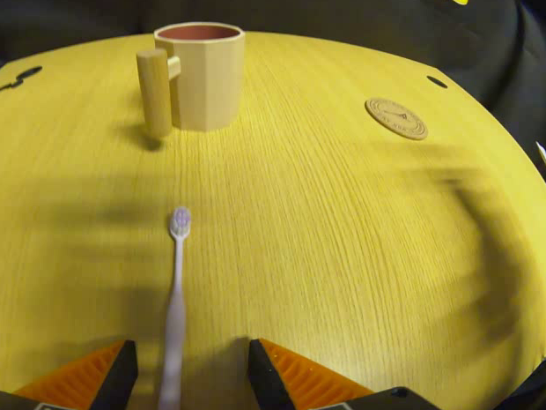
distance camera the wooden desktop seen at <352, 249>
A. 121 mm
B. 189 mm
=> B
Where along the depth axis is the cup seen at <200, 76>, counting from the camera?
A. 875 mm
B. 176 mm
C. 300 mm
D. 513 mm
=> B
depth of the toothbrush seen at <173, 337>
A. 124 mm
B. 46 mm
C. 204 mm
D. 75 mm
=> A
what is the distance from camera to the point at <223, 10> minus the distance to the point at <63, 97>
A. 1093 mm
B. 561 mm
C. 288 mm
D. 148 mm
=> D
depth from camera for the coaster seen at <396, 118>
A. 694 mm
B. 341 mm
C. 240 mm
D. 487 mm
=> B
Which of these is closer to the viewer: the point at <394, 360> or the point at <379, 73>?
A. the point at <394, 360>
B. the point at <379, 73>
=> A
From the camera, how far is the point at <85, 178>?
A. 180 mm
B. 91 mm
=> A
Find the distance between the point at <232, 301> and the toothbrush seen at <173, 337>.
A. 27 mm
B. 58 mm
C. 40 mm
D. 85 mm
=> C
